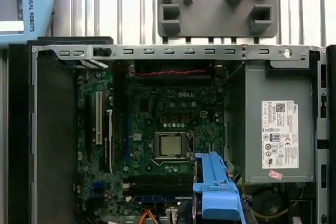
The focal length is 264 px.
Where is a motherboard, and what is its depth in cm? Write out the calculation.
Location: (166, 133)
Edge pixels: (78, 140), (225, 141)
Apparent span = sqrt((225 - 78)**2 + (141 - 140)**2) = 147 px
Actual span ~ 24.2 cm
Distance = focal length * actual span / apparent span = 264 * 24.2 / 147 = 43.5 cm
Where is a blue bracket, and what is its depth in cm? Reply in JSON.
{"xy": [216, 189], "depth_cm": 15.0}
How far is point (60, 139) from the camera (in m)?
0.365
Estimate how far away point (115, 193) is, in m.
0.433
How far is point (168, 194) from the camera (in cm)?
42.8
